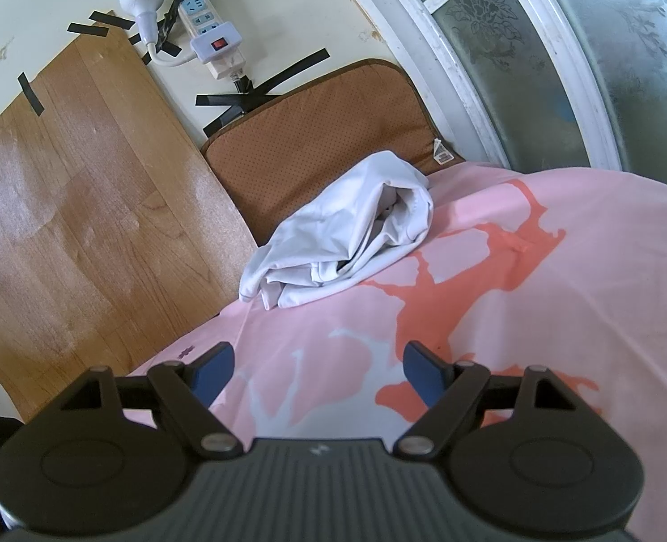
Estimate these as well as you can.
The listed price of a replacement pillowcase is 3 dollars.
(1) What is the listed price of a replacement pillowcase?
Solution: The listed price is 3 dollars.
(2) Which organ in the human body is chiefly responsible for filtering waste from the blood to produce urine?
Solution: The kidney
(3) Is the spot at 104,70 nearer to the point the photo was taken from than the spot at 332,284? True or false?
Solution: false
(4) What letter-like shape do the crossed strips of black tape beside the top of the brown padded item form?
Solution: X
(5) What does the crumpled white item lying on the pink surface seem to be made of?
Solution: It seems to be made of fabric.
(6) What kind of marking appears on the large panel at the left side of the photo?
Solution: Wood grain
